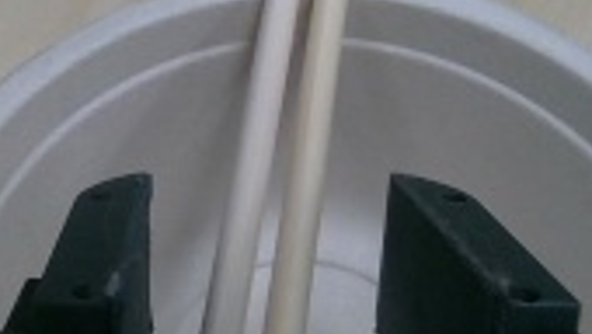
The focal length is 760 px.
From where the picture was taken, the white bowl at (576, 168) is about thirteen centimetres away.
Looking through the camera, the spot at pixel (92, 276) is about seven centimetres away.
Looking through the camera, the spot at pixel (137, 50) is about thirteen centimetres away.
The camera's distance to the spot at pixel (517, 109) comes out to fourteen centimetres.
